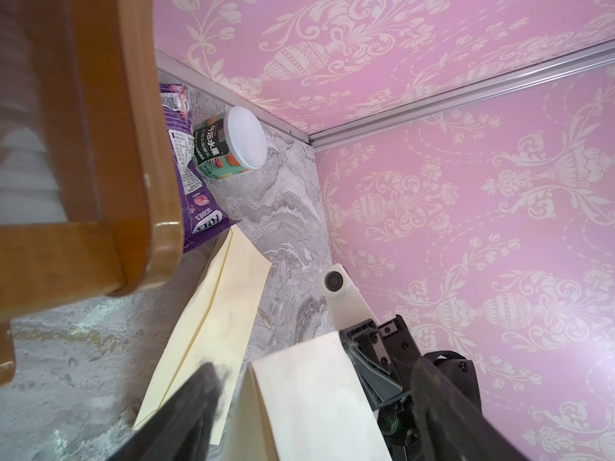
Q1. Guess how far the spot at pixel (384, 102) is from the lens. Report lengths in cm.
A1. 58.0

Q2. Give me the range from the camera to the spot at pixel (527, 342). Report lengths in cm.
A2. 58.2

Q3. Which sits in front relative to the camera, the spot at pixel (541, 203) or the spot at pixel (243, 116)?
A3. spot at pixel (243, 116)

